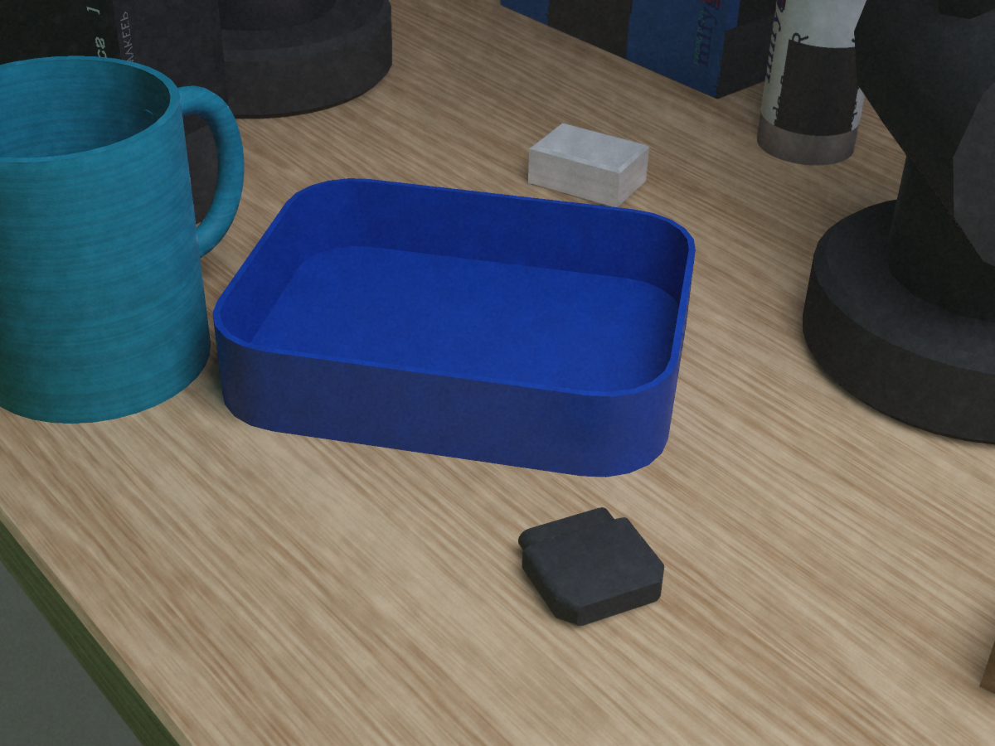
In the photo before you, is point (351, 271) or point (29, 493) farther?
point (351, 271)

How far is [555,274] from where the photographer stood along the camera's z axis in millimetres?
533

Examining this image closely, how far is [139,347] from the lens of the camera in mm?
446

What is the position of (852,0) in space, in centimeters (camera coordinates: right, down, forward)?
(15.3, -16.1, 57.8)

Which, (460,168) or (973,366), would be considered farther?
(460,168)

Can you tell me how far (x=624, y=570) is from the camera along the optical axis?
38.6cm

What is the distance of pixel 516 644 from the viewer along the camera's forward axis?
1.232 feet

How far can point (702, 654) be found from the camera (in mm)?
374

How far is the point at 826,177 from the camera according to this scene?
61.3 centimetres

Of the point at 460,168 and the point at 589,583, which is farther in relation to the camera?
the point at 460,168

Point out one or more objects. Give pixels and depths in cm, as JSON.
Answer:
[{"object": "plug", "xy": [591, 566], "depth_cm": 38.7}, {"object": "block", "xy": [588, 165], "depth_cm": 57.9}]

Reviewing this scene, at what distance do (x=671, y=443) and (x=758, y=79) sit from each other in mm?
312

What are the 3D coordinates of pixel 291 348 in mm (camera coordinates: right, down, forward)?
(-75, -9, 487)

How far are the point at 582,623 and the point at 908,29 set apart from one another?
220mm

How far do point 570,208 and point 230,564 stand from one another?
20.1 centimetres

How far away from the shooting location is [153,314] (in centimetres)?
44.4

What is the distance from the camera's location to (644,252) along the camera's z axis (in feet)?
1.71
